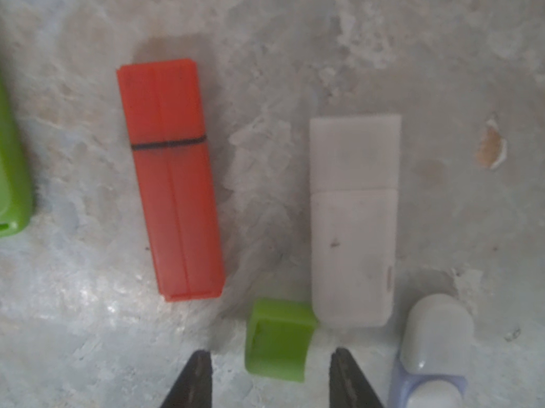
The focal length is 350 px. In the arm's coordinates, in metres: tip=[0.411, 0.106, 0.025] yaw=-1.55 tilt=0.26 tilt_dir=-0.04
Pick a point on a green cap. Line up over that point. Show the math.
Green cap: at (279, 340)
Going straight down, the gripper lands at: (272, 364)
Offset right in the image ≈ 0.001 m
Offset up in the image ≈ 0.007 m
Image right, in the arm's axes = (cos(yaw), sin(yaw)) = (cos(-1.55), sin(-1.55)) = (0.021, -1.000)
Image up, in the arm's axes = (-sin(yaw), cos(yaw)) = (1.000, 0.021)
Move = offset right * image right + offset up * image up = 0.001 * (0.021, -1.000) + 0.007 * (1.000, 0.021) = (0.007, -0.001) m
New position = tip + move = (0.411, 0.106) + (0.007, -0.001) = (0.418, 0.105) m
Distance to move = sqrt(0.007^2 + (-0.001)^2) = 0.007 m
Lined up before moving (within 0.02 m)? 0.007 < 0.02, so yes
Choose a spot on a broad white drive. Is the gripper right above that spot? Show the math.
Broad white drive: at (353, 220)
Going straight down, the gripper lands at: (272, 364)
Offset right in the image ≈ 0.020 m
Offset up in the image ≈ 0.038 m
Image right, in the arm's axes = (cos(yaw), sin(yaw)) = (cos(-1.55), sin(-1.55)) = (0.021, -1.000)
Image up, in the arm's axes = (-sin(yaw), cos(yaw)) = (1.000, 0.021)
Move = offset right * image right + offset up * image up = 0.020 * (0.021, -1.000) + 0.038 * (1.000, 0.021) = (0.038, -0.019) m
New position = tip + move = (0.411, 0.106) + (0.038, -0.019) = (0.449, 0.087) m
Distance to move = sqrt(0.038^2 + (-0.019)^2) = 0.042 m
Lined up (within 0.02 m)? 0.042 >= 0.02, so no
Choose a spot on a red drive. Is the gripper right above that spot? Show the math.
Red drive: at (170, 178)
Going straight down, the gripper lands at: (272, 364)
Offset right in the image ≈ -0.025 m
Offset up in the image ≈ 0.048 m
Image right, in the arm's axes = (cos(yaw), sin(yaw)) = (cos(-1.55), sin(-1.55)) = (0.021, -1.000)
Image up, in the arm's axes = (-sin(yaw), cos(yaw)) = (1.000, 0.021)
Move = offset right * image right + offset up * image up = -0.025 * (0.021, -1.000) + 0.048 * (1.000, 0.021) = (0.047, 0.026) m
New position = tip + move = (0.411, 0.106) + (0.047, 0.026) = (0.458, 0.132) m
Distance to move = sqrt(0.047^2 + 0.026^2) = 0.054 m
Lined up (within 0.02 m)? 0.054 >= 0.02, so no
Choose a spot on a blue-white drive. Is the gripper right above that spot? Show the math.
Blue-white drive: at (432, 375)
Going straight down, the gripper lands at: (272, 364)
Offset right in the image ≈ 0.045 m
Offset up in the image ≈ -0.005 m
Image right, in the arm's axes = (cos(yaw), sin(yaw)) = (cos(-1.55), sin(-1.55)) = (0.021, -1.000)
Image up, in the arm's axes = (-sin(yaw), cos(yaw)) = (1.000, 0.021)
Move = offset right * image right + offset up * image up = 0.045 * (0.021, -1.000) + (-0.005) * (1.000, 0.021) = (-0.004, -0.045) m
New position = tip + move = (0.411, 0.106) + (-0.004, -0.045) = (0.407, 0.061) m
Distance to move = sqrt((-0.004)^2 + (-0.045)^2) = 0.045 m
Lined up (within 0.02 m)? 0.045 >= 0.02, so no
